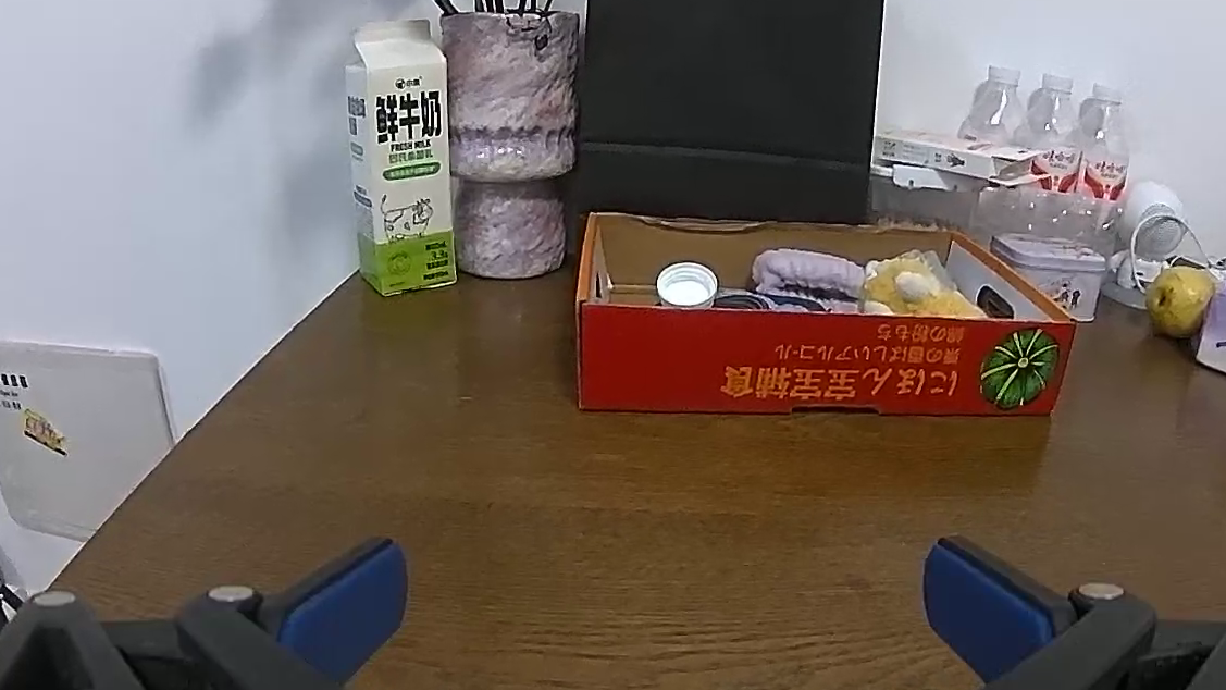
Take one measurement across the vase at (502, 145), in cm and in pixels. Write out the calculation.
Real size ≈ 11.1 cm
Opposite edges: (448, 146), (573, 144)
Size in pixels = √((573 - 448)² + (146 - 144)²) = 125 px
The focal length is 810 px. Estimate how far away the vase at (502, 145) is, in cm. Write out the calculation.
Depth = focal length · real size / size in pixels = 810 · 11.1 / 125 = 71.9 cm
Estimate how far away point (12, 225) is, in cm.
83.8
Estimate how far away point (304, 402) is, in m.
0.50
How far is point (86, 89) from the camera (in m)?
0.78
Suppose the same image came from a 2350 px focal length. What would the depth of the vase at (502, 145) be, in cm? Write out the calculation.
Depth = focal length · real size / size in pixels = 2350 · 11.1 / 125 = 208.7 cm
